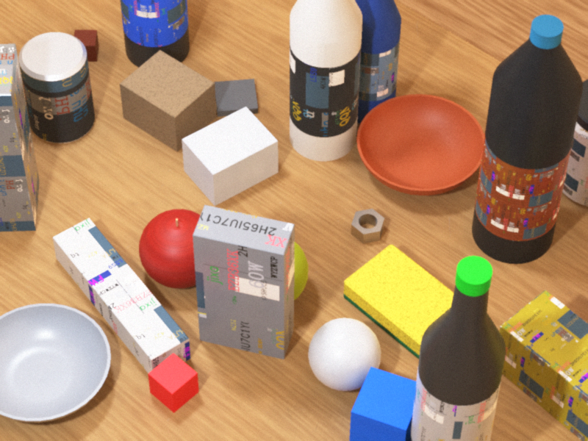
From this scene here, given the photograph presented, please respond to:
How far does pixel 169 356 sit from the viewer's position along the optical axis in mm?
1685

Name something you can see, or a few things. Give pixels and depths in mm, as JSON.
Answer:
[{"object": "bottle", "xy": [527, 146], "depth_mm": 1646}]

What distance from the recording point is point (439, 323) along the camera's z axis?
1474 millimetres

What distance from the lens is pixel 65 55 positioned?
6.004ft

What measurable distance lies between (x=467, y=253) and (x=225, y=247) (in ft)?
1.070

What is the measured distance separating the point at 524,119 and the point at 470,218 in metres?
0.235

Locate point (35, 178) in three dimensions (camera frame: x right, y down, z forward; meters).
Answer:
(-0.281, -0.046, 1.828)

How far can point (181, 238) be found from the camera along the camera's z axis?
1.717m

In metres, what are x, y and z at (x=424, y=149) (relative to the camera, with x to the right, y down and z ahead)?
(0.146, -0.080, 1.888)

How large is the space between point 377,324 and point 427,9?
1679 mm

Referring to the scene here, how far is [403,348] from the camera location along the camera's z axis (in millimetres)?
1724

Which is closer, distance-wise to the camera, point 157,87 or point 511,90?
point 511,90

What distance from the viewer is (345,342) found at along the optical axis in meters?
1.642

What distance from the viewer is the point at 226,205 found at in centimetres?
184.1

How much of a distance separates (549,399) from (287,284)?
28.4cm

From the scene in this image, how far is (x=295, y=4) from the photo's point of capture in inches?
69.04

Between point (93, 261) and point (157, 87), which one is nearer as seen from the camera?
point (93, 261)

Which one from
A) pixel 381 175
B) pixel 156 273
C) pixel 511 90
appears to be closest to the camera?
pixel 511 90
